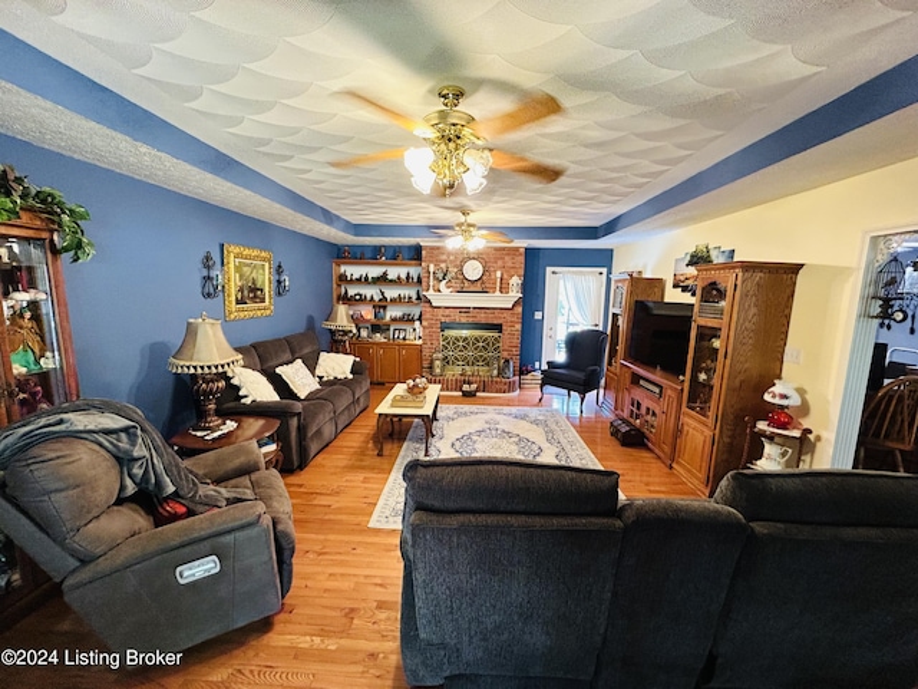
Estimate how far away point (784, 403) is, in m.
2.678
